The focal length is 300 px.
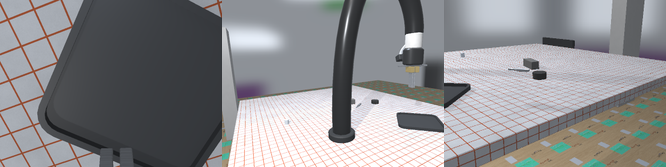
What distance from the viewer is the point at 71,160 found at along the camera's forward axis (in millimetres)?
281

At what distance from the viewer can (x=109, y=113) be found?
0.855ft

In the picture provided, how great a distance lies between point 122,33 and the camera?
0.237 metres

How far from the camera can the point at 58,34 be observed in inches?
9.49

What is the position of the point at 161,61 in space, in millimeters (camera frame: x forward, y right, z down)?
(244, 41, -18)

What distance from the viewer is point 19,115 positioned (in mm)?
266

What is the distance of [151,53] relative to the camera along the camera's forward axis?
0.793ft

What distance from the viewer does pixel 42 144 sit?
0.905 feet

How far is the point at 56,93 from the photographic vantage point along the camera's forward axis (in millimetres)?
255

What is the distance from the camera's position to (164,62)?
244 millimetres
